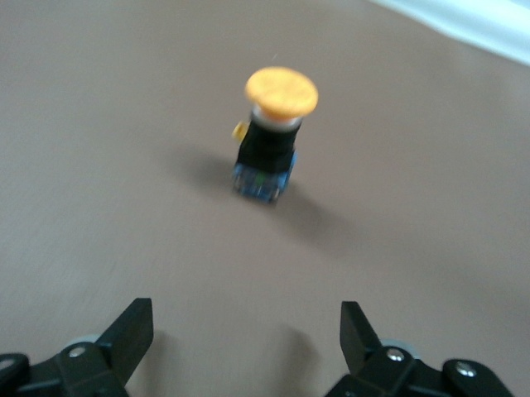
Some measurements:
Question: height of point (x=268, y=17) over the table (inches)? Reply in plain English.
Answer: It's 0.0 inches up.

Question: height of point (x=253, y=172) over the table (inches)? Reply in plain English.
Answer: Its height is 0.9 inches.

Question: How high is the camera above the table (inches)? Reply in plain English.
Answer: It's 6.5 inches up.

